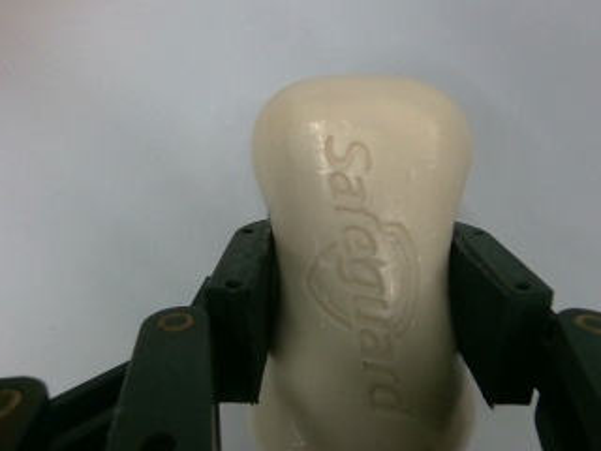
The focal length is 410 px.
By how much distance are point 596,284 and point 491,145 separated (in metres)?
0.057

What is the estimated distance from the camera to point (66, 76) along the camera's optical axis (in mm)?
138

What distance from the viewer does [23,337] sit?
5.43 inches

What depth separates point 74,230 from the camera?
137mm

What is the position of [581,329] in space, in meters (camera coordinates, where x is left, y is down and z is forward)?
(-0.045, 0.017, 0.063)

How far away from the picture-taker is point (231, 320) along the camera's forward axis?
7.3 centimetres

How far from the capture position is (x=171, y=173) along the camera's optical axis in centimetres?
13.6

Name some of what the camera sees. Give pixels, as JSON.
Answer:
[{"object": "soap bar", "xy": [361, 262]}]

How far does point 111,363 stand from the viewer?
13.6 cm

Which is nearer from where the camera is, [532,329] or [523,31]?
[532,329]

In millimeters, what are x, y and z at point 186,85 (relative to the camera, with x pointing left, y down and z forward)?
(37, -46, 136)

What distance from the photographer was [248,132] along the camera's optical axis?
0.443 feet

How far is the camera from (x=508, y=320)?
0.068 meters

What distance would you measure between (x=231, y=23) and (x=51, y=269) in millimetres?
100

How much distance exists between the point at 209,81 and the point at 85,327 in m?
0.090

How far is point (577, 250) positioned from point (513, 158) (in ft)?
0.121
